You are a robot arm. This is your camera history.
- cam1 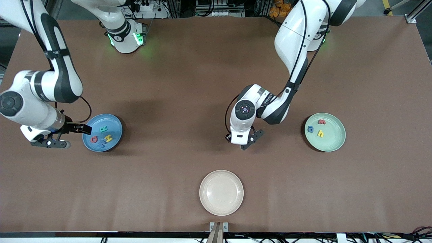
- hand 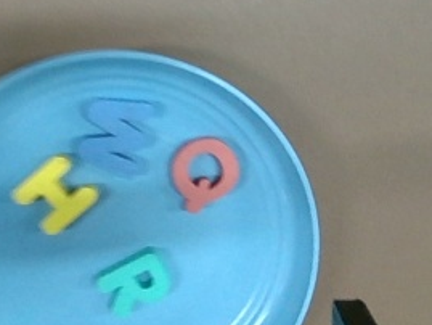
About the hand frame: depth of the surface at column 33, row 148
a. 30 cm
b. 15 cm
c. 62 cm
a
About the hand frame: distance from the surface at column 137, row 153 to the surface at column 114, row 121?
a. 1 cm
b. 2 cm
b
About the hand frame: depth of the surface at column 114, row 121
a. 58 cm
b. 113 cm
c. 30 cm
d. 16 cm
c
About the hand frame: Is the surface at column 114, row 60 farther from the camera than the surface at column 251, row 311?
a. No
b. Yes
a
